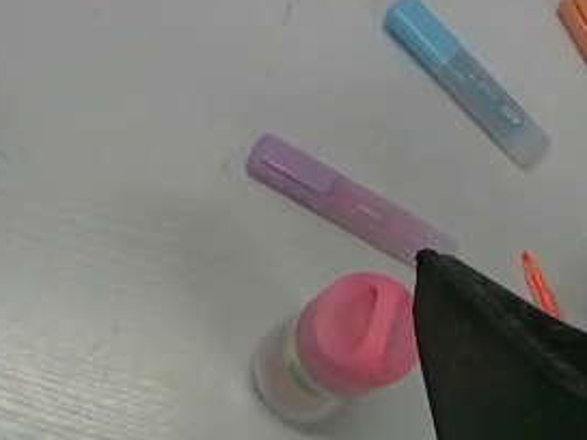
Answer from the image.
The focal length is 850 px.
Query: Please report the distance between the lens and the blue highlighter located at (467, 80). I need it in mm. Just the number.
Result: 482
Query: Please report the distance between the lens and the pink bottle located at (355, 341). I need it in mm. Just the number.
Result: 303
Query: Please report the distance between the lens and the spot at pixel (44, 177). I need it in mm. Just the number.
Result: 429
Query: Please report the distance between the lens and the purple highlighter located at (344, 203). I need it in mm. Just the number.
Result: 444
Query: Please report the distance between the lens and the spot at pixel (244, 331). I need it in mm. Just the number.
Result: 426
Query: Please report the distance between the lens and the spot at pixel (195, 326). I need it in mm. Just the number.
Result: 421
